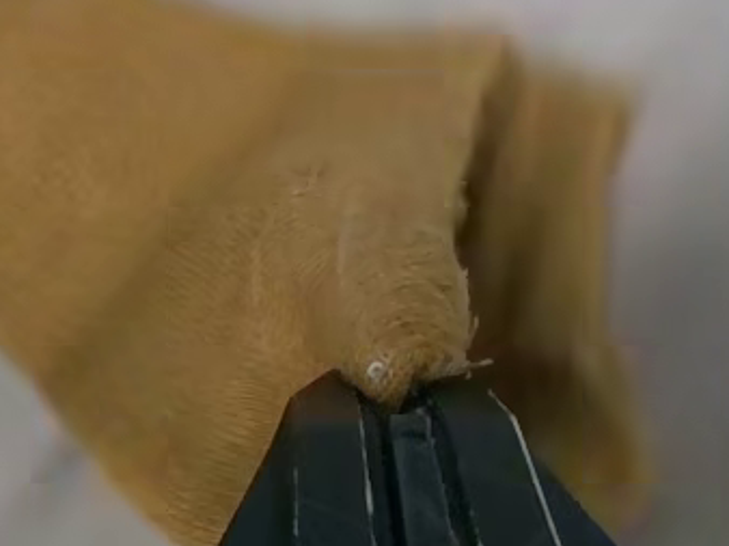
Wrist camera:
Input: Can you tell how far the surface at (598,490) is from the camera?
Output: 0.104 meters.
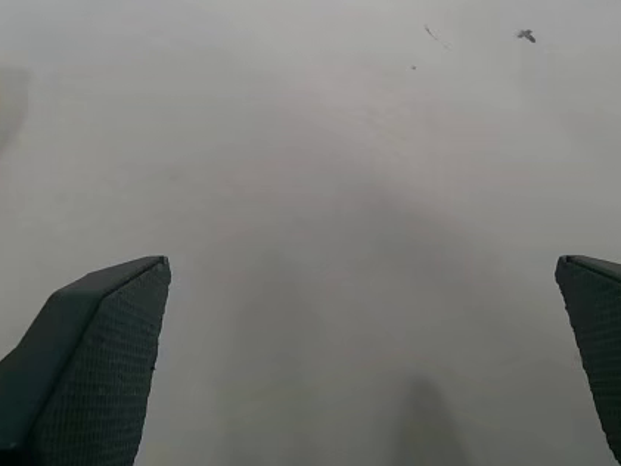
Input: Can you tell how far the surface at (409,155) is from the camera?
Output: 0.173 meters.
